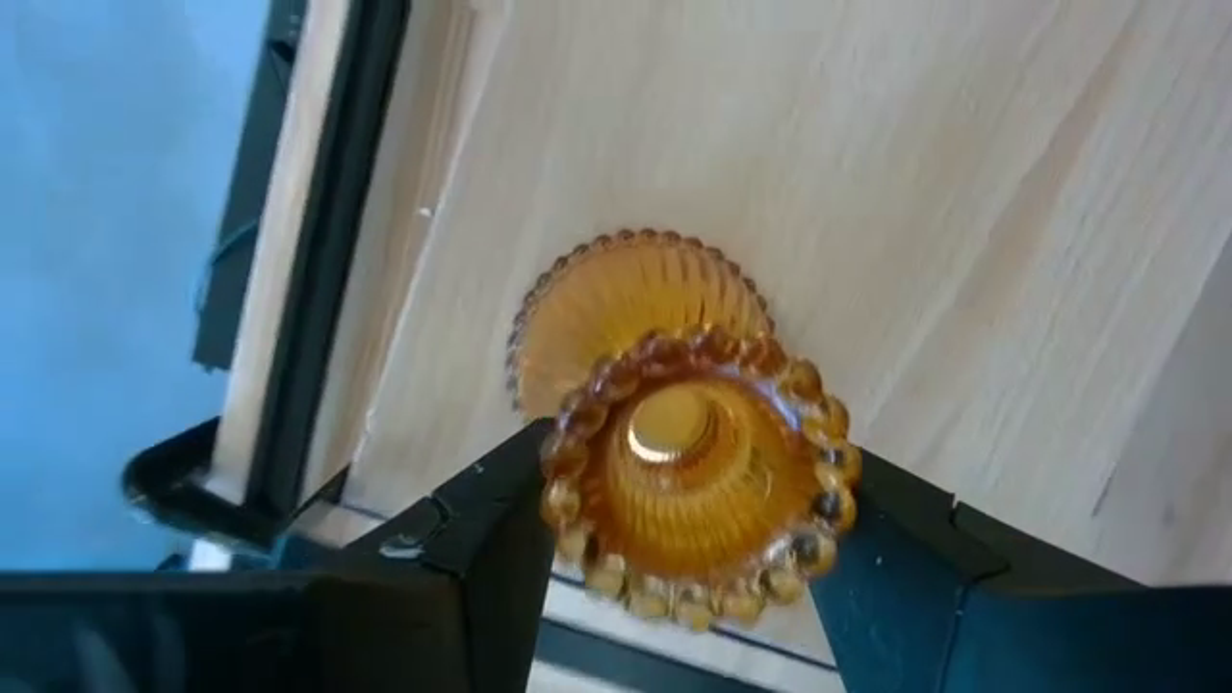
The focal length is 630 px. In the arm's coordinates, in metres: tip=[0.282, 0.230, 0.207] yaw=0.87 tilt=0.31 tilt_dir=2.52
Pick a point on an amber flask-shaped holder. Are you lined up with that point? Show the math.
Amber flask-shaped holder: pixel (688, 480)
Going straight down, the gripper lands at: (678, 459)
Error right in the picture ~ 0.000 m
Error up in the picture ~ 0.001 m
Picture right, in the arm's axes = (cos(yaw), sin(yaw)) = (cos(0.87), sin(0.87)) = (0.645, 0.764)
Picture up, in the arm's axes = (-sin(yaw), cos(yaw)) = (-0.764, 0.645)
Move = error right * picture right + error up * picture up = 0.000 * (0.645, 0.764) + 0.001 * (-0.764, 0.645) = (-0.001, 0.001) m
Goal = tip + move = (0.282, 0.230) + (-0.001, 0.001) = (0.281, 0.231) m
Distance to move = sqrt((-0.001)**2 + 0.001**2) = 0.001 m
Lined up (within 0.02 m)? 0.001 < 0.02, so yes
